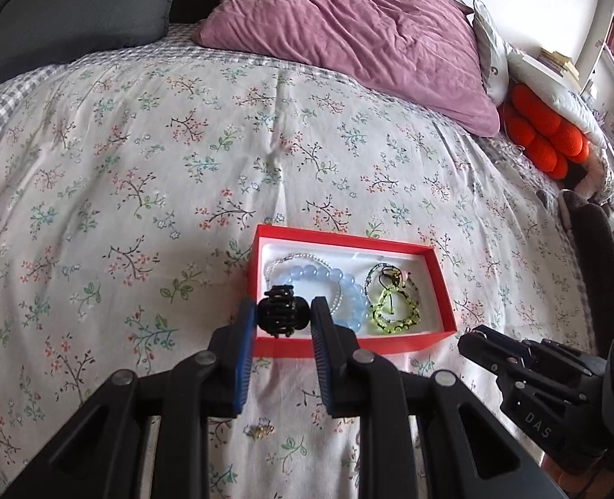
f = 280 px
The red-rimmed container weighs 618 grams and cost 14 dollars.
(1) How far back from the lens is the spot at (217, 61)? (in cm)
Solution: approx. 39 centimeters
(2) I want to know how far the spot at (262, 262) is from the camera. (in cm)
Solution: approx. 21 centimeters
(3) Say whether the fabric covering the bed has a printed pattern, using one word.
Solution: Yes
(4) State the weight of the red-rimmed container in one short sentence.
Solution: The red-rimmed container weighs 618 grams.
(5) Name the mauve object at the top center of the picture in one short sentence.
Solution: It is a pillow.
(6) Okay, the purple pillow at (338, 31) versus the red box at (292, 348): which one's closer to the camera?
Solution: the red box
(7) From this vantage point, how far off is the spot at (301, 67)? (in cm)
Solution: approx. 43 centimeters
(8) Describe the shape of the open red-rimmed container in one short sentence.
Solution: The container is rectangular.
